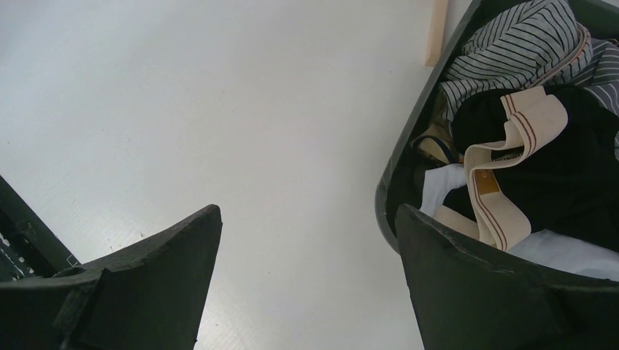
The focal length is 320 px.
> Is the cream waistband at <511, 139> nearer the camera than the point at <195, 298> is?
No.
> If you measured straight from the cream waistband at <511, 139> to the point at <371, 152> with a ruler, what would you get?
Looks like 15.8 centimeters.
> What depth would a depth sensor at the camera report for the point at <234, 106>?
About 38.8 centimeters.
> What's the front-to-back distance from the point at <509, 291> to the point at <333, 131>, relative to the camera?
Roughly 31.3 centimeters.
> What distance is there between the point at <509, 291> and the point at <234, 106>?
36.7 centimeters
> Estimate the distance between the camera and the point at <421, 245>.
Somewhere near 11.6 centimeters.
